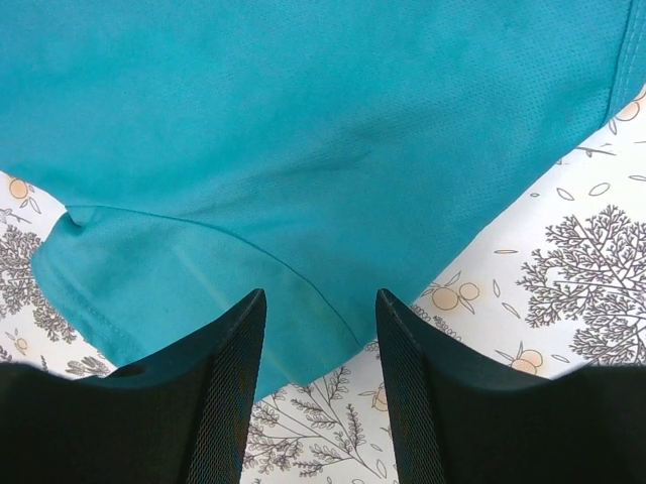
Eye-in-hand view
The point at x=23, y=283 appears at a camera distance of 0.240 m.
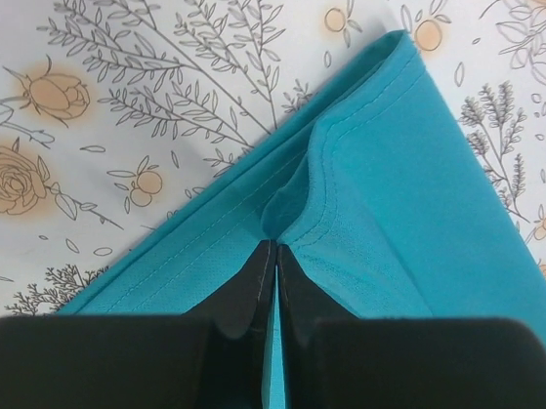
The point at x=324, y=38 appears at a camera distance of 0.149 m.
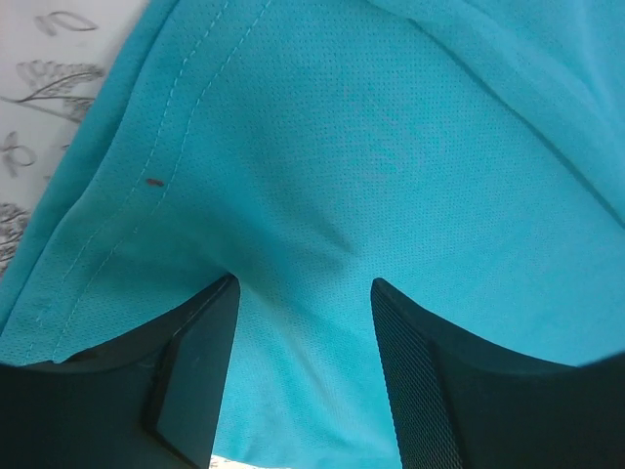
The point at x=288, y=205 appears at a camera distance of 0.134 m.
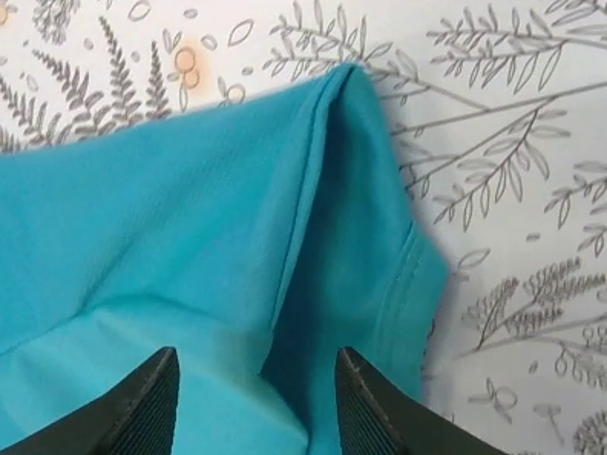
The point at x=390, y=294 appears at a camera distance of 0.167 m.
